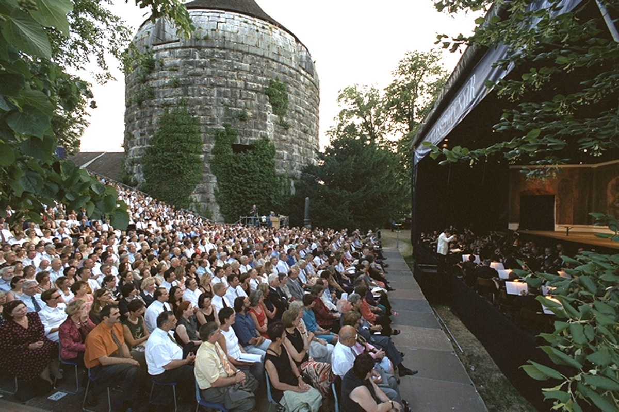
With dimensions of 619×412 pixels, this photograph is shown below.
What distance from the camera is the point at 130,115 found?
2734 centimetres

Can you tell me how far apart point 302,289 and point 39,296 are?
16.4 feet

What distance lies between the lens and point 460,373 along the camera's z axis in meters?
5.76

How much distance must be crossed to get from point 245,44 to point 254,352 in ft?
83.1

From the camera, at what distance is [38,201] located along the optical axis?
2.55 m

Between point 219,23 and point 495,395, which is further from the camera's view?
point 219,23

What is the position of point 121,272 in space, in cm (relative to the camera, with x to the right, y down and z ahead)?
(-370, 131, 704)

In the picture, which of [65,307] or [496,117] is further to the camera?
[496,117]

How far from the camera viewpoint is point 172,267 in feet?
24.7

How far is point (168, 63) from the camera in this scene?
83.0 ft

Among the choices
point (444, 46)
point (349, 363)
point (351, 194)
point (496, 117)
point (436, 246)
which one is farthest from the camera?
point (351, 194)

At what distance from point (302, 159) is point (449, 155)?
28624mm

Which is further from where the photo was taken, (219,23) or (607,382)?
(219,23)

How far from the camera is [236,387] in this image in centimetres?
404

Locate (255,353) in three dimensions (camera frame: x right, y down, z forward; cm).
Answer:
(-78, 211, 508)

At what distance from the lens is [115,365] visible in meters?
4.08

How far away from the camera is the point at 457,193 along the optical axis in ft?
58.8

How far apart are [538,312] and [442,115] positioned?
425 cm

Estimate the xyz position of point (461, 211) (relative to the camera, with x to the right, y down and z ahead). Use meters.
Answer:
(7.81, 0.28, 18.33)

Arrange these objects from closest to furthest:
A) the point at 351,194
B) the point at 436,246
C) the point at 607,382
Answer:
the point at 607,382 → the point at 436,246 → the point at 351,194

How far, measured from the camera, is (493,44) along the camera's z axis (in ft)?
6.95

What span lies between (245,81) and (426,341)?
23599mm

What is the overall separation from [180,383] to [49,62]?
367 centimetres
